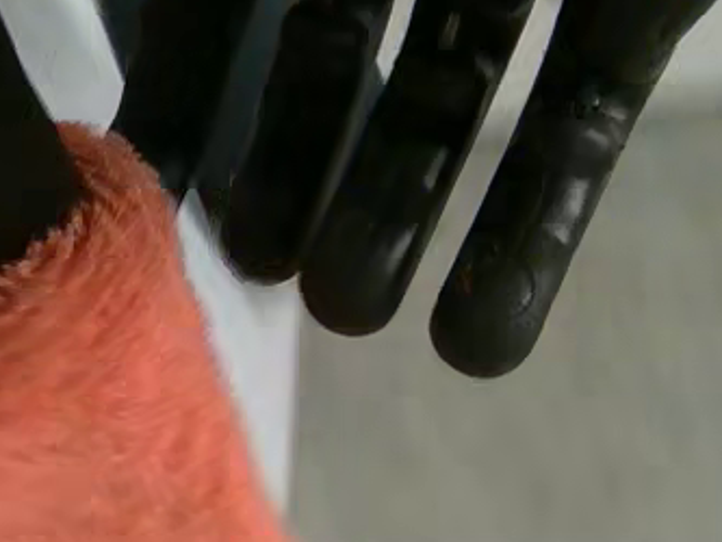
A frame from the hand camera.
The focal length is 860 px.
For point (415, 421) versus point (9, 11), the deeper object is point (415, 421).
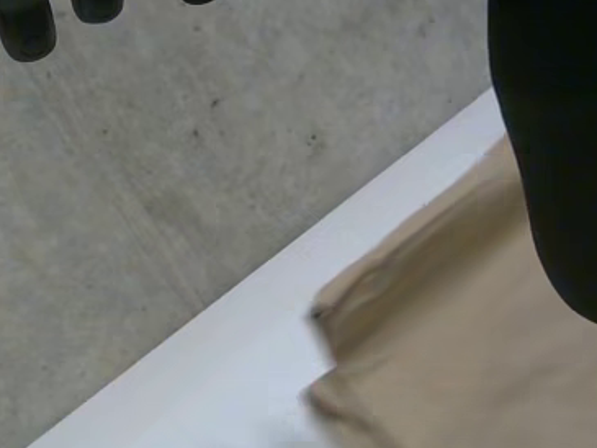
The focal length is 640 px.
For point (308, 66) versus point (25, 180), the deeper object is point (308, 66).
